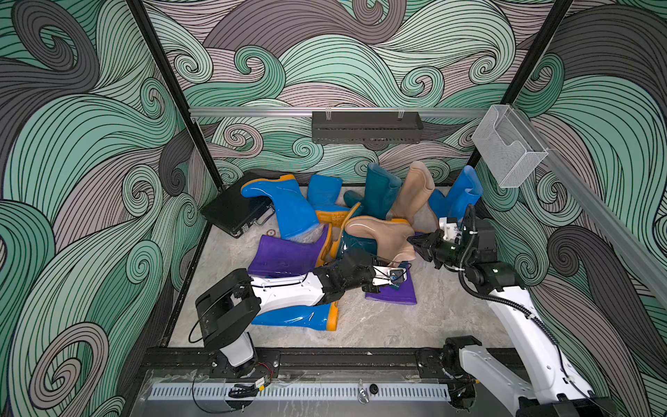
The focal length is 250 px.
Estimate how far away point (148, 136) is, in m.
0.789
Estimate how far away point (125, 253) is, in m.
0.707
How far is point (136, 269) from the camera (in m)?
0.746
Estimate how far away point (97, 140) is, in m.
0.616
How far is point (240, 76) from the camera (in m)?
0.874
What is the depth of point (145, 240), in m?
0.783
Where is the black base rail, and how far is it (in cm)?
(353, 361), 76.5 cm
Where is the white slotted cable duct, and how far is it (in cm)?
(156, 392), 70.7 cm
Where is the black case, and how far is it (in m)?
(236, 213), 1.081 m
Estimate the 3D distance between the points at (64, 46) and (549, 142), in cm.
127.0
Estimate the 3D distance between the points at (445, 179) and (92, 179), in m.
1.322
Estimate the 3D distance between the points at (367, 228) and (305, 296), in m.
0.404
